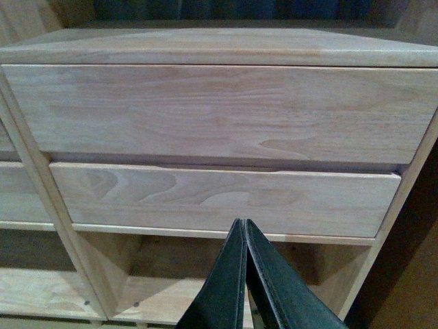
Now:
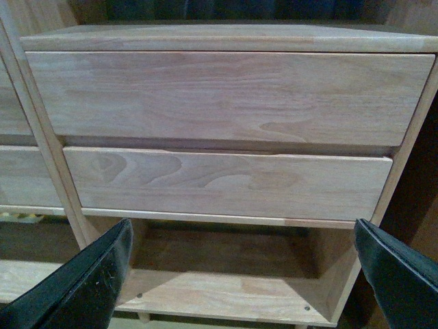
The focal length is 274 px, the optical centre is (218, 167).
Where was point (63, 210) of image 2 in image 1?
[52, 225]
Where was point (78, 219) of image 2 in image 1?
[69, 234]
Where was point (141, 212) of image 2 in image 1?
[135, 228]
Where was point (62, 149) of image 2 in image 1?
[48, 166]
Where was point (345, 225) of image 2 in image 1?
[349, 241]
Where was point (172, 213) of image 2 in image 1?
[168, 229]
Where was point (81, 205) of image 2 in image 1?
[71, 221]
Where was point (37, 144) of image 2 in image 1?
[21, 161]
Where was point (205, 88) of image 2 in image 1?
[200, 103]
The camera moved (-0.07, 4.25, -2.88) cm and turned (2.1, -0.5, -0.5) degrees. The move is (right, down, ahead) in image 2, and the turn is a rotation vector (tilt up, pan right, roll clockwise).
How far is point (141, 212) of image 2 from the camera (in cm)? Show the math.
Match in image 1: (135, 228)
Lens distortion: small
Without the rotation = (135, 228) rotated by (-2.1, 0.5, 0.5) degrees = (136, 238)
Parallax in y = 238 − 212 = 26 px
Pixels from centre = 238 − 167 = 71 px
Depth = (focal length × move down − pixels from centre × move ahead) / parallax = (274 × 4.25 − 71 × (-2.88)) / 26 = (1164.5 − (-204.48)) / 26 = 1368.98 / 26 = 52.7 cm
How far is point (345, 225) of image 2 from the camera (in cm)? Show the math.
Match in image 1: (349, 241)
Lens distortion: small
Without the rotation = (349, 241) rotated by (-2.1, 0.5, 0.5) degrees = (353, 253)
Parallax in y = 253 − 225 = 28 px
Pixels from centre = 253 − 167 = 86 px
Depth = (focal length × move down − pixels from centre × move ahead) / parallax = (274 × 4.25 − 86 × (-2.88)) / 28 = (1164.5 − (-247.68)) / 28 = 1412.18 / 28 = 50.4 cm
